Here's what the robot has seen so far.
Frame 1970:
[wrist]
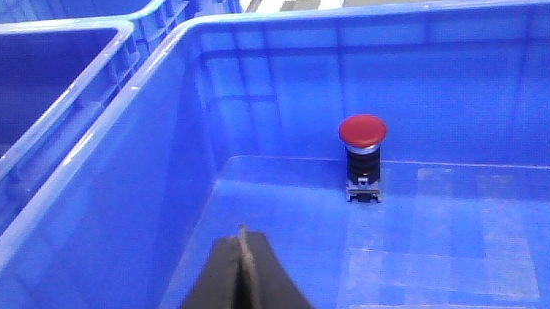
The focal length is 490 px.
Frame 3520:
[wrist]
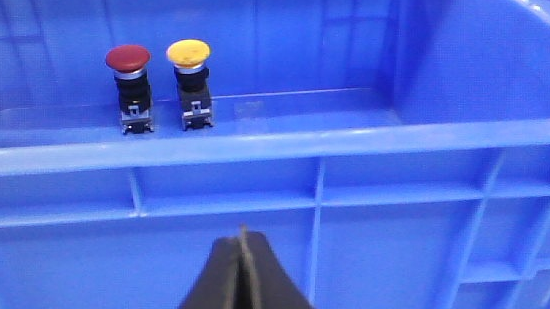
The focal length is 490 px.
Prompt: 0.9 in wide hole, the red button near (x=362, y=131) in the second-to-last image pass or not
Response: no

